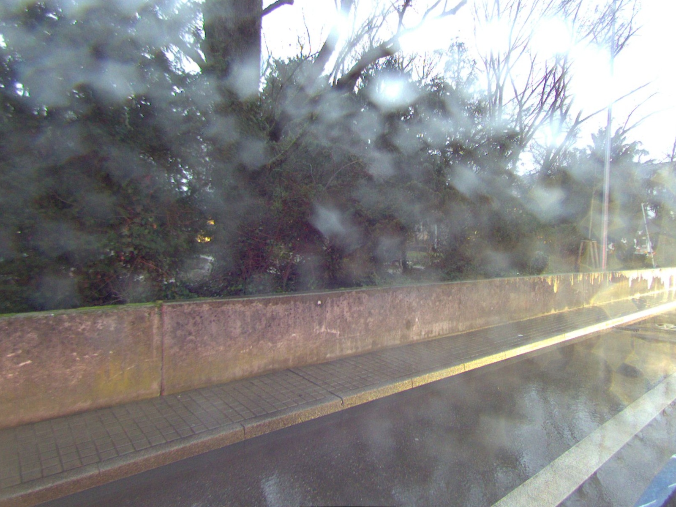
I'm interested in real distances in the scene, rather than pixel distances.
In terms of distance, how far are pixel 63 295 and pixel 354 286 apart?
420 centimetres

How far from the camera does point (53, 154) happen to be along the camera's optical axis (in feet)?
16.5

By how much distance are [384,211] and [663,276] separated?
12.6m

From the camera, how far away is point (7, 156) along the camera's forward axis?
18.1 feet

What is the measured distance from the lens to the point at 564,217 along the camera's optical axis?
65.9 ft

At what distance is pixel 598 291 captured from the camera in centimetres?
1053

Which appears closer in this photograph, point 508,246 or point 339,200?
point 339,200

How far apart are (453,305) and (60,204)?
5.56 m

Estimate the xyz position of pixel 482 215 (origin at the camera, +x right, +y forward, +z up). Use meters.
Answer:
(3.27, 9.39, 0.83)

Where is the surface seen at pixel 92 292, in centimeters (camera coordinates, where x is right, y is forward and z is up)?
(-311, 540, -47)

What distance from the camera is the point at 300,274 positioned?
23.6ft

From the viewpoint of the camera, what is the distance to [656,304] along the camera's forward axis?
428 inches

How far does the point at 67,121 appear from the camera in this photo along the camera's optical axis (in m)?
5.24

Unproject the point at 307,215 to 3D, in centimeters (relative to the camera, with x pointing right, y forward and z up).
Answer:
(-45, 633, 56)

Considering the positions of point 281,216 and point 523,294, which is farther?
point 523,294

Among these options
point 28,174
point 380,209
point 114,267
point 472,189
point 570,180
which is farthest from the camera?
point 570,180

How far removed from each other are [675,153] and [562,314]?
65.4ft

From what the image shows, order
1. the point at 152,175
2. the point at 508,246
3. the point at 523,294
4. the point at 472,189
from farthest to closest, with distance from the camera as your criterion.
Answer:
the point at 508,246, the point at 472,189, the point at 523,294, the point at 152,175

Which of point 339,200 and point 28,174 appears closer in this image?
point 28,174

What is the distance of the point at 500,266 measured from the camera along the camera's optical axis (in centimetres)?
1008

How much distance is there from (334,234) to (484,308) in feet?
9.54

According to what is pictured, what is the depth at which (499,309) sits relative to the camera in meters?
7.51

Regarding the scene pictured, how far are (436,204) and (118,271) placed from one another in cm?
593
